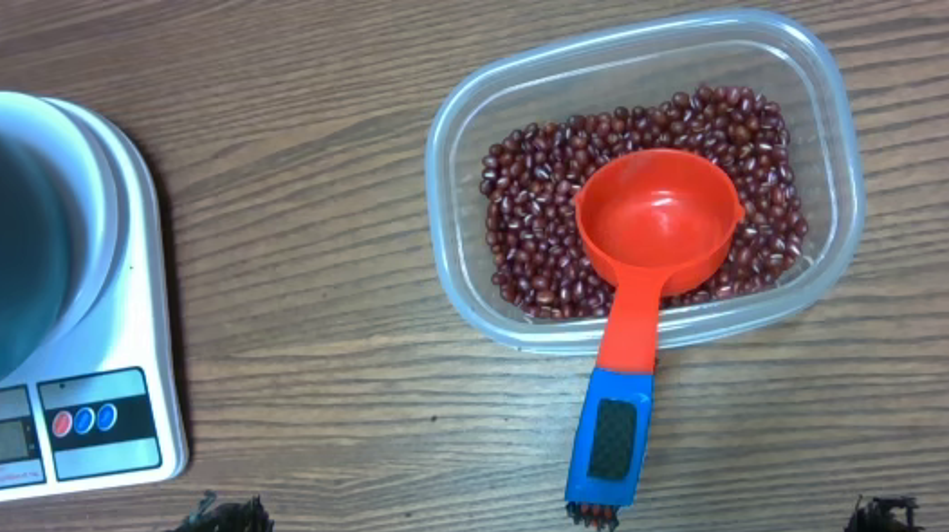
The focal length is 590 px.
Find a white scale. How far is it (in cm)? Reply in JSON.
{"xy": [85, 426], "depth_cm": 31.4}
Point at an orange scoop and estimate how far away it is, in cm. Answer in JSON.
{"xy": [659, 206], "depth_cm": 25.9}
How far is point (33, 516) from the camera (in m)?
0.338
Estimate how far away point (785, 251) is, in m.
0.240
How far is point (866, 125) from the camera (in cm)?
27.3
